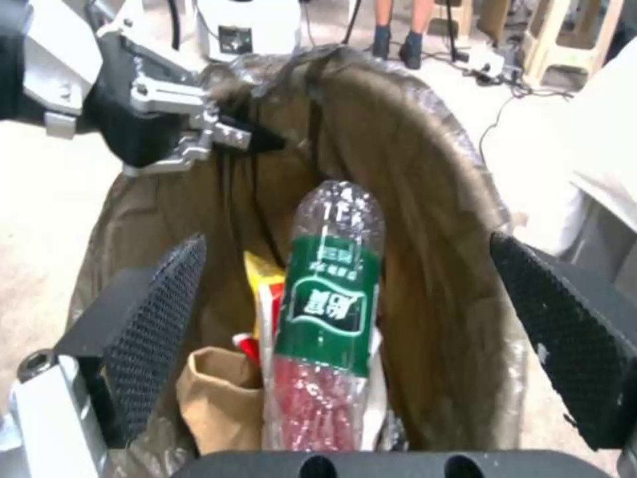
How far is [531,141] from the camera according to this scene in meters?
1.308

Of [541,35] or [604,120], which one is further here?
[541,35]

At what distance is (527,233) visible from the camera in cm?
86.8

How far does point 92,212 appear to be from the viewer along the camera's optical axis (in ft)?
3.013

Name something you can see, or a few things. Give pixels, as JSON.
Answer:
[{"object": "yellow wrapper", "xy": [260, 275]}, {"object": "green-labelled plastic bottle", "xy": [329, 292]}, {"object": "tan paper bag", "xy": [215, 401]}]

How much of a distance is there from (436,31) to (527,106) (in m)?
0.928

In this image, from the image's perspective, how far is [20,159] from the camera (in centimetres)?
106.8

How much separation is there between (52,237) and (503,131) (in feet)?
5.257

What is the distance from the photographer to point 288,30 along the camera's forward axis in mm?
1694

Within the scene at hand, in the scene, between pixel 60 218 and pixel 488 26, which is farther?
pixel 488 26

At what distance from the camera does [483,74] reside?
1.722 meters

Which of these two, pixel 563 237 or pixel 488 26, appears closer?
pixel 563 237

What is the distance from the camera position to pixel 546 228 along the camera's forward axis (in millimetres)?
820

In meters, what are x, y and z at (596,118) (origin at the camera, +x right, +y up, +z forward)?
(0.590, 0.186, 0.694)

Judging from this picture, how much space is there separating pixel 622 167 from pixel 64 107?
85.2 cm

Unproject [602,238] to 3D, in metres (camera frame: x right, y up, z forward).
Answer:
(0.660, -0.007, 0.756)

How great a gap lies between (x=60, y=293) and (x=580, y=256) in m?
1.242

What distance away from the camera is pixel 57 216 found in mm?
900
